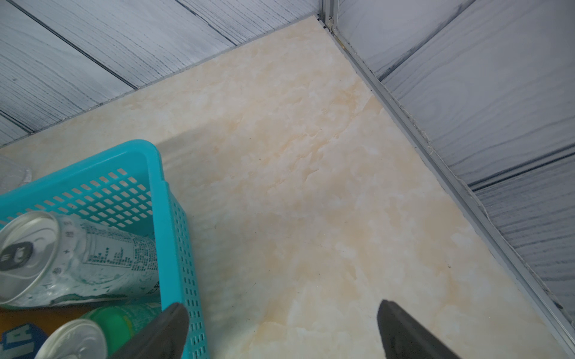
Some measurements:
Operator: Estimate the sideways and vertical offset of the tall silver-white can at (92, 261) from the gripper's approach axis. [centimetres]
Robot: The sideways and vertical offset from the gripper's axis to the tall silver-white can at (92, 261) is 14.0 centimetres to the left and 2.2 centimetres down.
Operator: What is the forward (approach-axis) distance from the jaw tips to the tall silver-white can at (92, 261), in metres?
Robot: Close to 0.045 metres.
